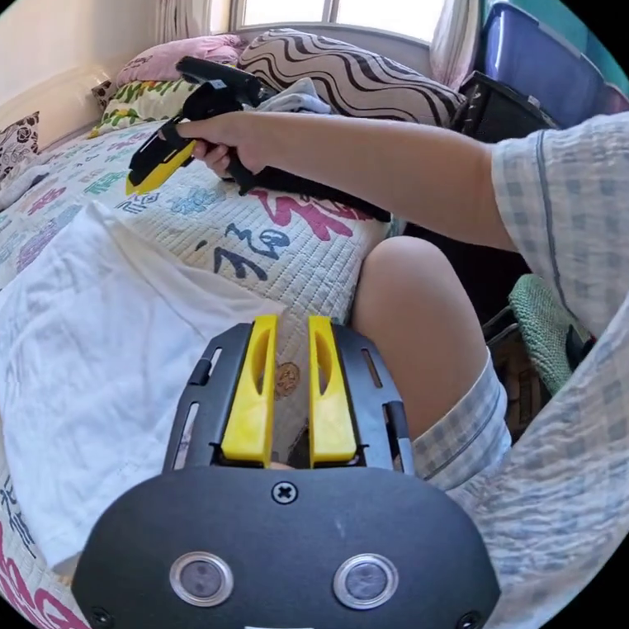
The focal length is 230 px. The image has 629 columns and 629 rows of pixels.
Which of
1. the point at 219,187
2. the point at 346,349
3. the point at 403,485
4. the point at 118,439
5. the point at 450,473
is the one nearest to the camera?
the point at 403,485

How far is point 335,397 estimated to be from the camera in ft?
0.257

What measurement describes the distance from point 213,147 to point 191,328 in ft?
0.689

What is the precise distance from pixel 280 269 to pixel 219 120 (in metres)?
0.181

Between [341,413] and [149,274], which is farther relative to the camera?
[149,274]

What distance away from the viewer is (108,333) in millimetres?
162

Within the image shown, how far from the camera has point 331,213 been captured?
0.336 m

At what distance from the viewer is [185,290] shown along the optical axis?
206 mm

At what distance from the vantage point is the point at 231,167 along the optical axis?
229mm

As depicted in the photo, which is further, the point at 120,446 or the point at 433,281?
the point at 433,281

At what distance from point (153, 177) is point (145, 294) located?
14.7 cm

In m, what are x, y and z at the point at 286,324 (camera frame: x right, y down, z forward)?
(-0.027, 0.010, 0.221)

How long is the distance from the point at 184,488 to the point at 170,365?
148mm

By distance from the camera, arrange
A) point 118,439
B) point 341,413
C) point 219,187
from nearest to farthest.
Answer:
point 341,413, point 118,439, point 219,187

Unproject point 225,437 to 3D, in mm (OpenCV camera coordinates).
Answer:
(-27, 38, 62)

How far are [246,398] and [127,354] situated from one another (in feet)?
0.526

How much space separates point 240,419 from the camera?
0.068m

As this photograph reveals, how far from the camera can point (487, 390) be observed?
0.713 feet

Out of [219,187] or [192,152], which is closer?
[192,152]

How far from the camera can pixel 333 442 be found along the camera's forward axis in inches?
2.53

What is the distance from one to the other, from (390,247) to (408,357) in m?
0.140

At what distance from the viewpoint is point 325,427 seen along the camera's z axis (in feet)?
0.225

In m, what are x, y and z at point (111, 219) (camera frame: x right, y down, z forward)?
(-0.331, -0.159, 0.267)
